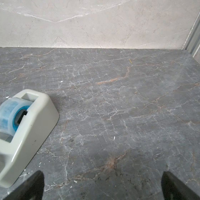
Gripper pointing at the small grey-white tape dispenser located at column 13, row 135 with under 2in of offset from its axis?

Nope

How far in front of the tool tip does the small grey-white tape dispenser located at column 13, row 135 sit along the gripper's axis, ignoring sideways offset in inches?

2.3in

